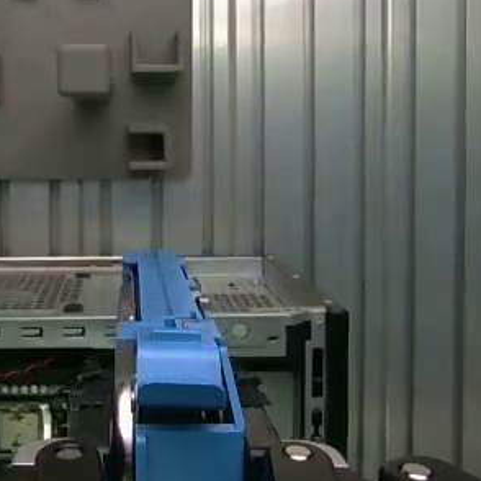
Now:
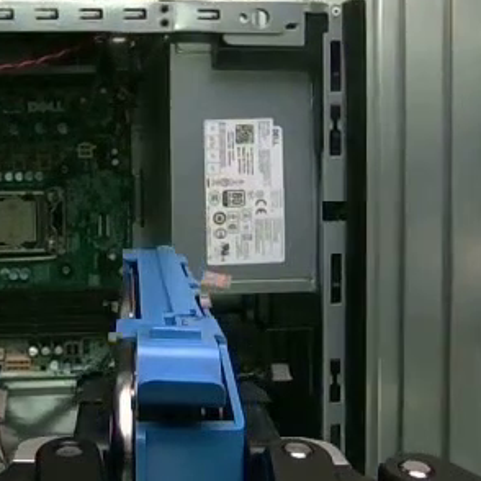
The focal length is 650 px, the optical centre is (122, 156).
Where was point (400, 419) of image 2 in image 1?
out of view
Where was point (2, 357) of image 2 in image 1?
out of view
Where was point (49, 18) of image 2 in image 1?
[34, 336]
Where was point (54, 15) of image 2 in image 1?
[39, 333]
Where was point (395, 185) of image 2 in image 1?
[401, 388]
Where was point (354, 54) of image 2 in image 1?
[335, 362]
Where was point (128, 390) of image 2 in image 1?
on the gripper
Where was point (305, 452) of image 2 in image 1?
on the gripper
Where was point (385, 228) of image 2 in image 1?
[391, 431]
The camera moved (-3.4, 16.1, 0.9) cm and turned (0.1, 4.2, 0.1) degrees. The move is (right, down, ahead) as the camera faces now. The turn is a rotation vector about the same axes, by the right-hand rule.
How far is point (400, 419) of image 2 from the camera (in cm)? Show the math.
In image 1: out of view, so can't triangulate
Depth by eye ≈ 51.9 cm
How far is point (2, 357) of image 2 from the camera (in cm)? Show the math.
In image 1: out of view, so can't triangulate
Depth by eye ≈ 47.0 cm
